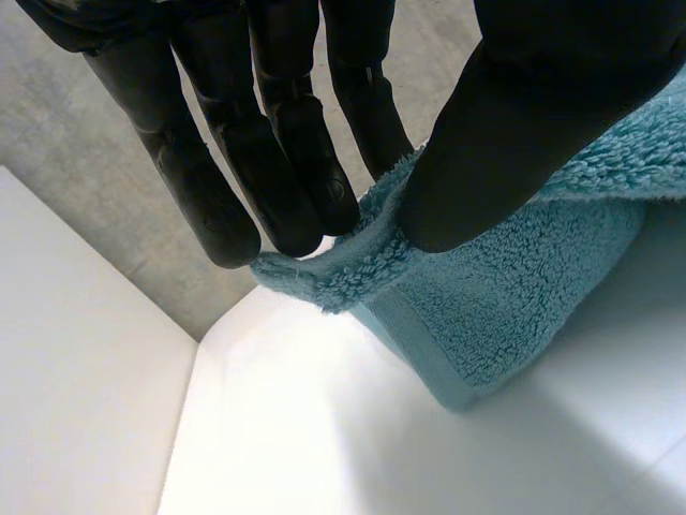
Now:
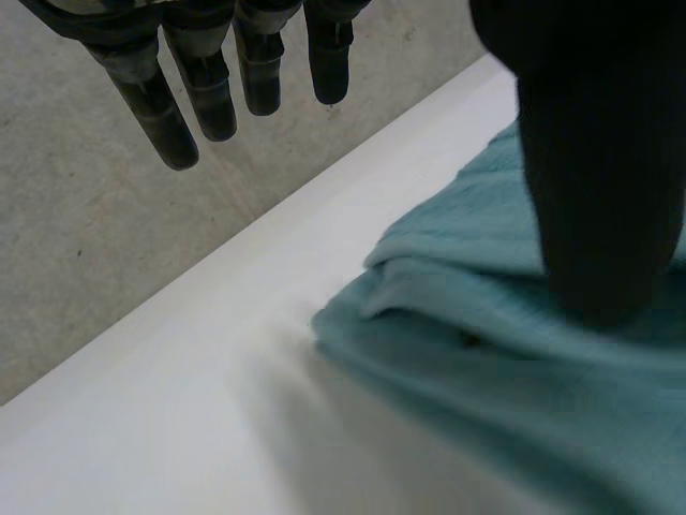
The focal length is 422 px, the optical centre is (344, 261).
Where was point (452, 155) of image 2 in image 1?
out of view
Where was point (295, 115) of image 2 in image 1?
out of view
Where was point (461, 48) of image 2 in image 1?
out of view
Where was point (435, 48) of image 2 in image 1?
out of view
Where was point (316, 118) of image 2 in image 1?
out of view
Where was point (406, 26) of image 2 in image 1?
out of view
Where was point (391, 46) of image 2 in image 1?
out of view
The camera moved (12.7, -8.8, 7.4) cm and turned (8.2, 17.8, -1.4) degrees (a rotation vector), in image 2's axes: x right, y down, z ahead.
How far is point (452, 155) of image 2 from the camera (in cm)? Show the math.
In image 1: out of view, so can't triangulate
Depth by eye: about 44.6 cm
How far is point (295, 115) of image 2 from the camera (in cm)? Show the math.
In image 1: out of view, so can't triangulate
Depth by eye: about 64.8 cm
